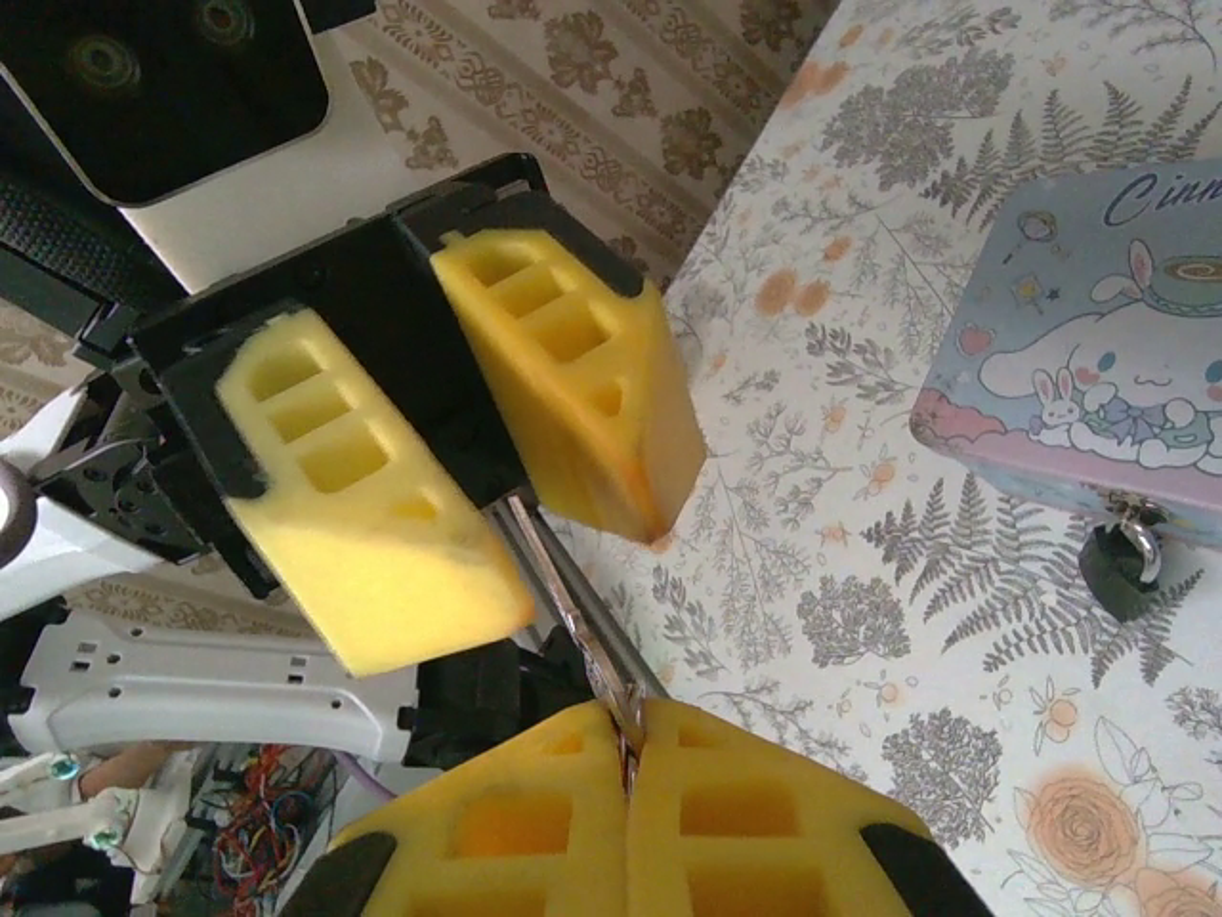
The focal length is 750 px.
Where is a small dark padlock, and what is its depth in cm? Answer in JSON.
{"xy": [1121, 553], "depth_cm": 28.8}
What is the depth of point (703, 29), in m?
0.69
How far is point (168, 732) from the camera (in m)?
0.39
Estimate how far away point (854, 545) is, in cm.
42.2
